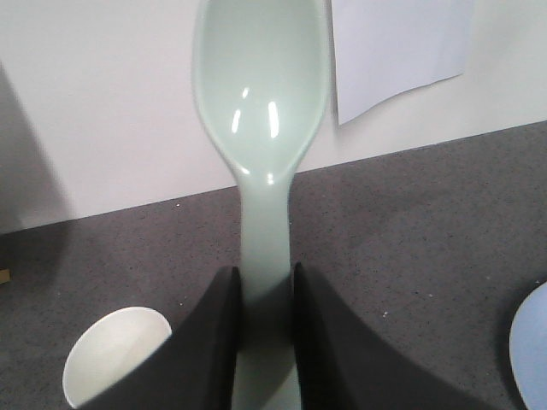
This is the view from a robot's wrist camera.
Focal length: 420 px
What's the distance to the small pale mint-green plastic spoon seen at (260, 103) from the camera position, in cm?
13 centimeters
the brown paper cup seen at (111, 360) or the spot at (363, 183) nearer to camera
The brown paper cup seen at (111, 360)
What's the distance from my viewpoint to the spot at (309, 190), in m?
0.65 meters
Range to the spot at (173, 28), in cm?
54 centimeters
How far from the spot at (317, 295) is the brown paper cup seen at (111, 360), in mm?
362 millimeters
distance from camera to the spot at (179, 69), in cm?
58 centimeters
